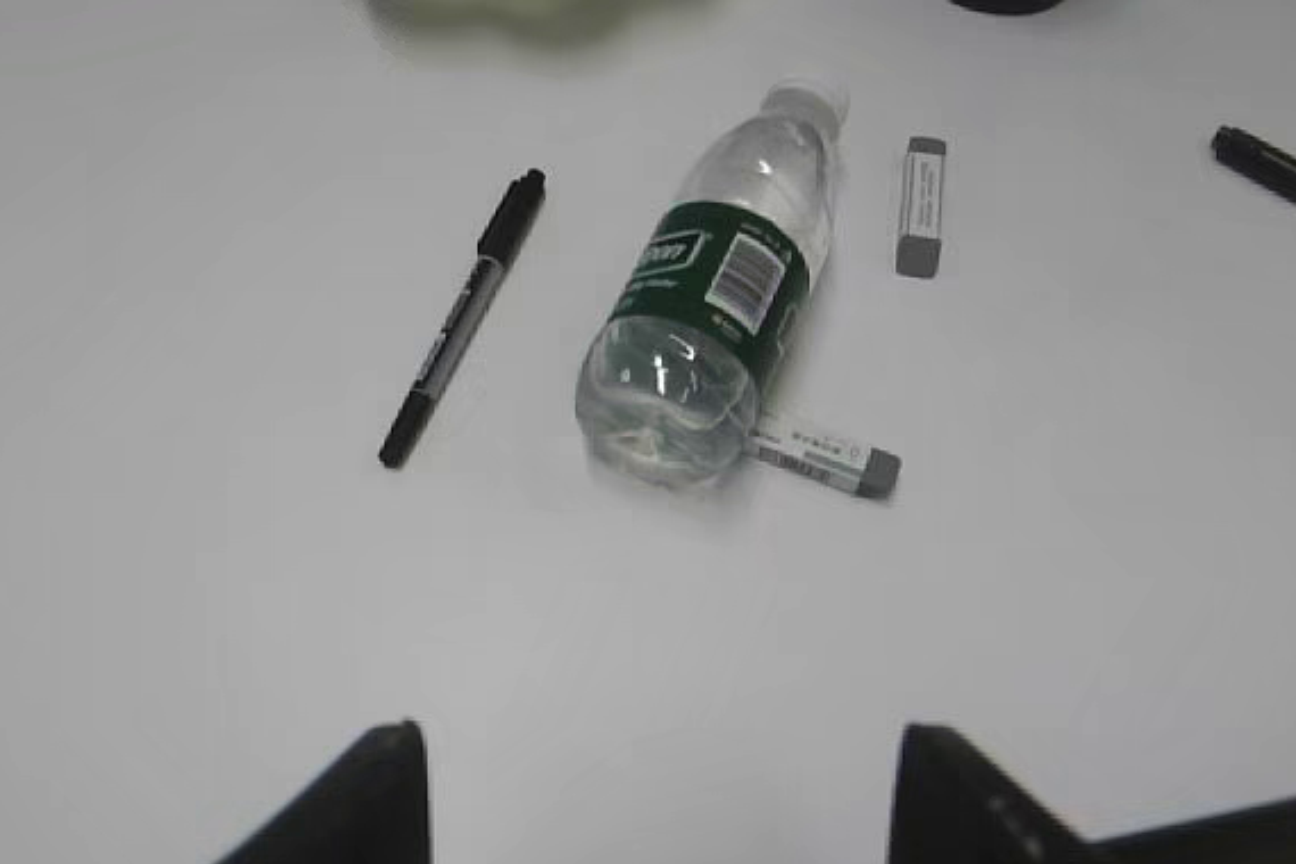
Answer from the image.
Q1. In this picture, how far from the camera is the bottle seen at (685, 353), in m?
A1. 0.347

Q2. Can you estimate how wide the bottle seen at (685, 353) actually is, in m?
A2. 0.055

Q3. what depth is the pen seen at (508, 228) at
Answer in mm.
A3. 427

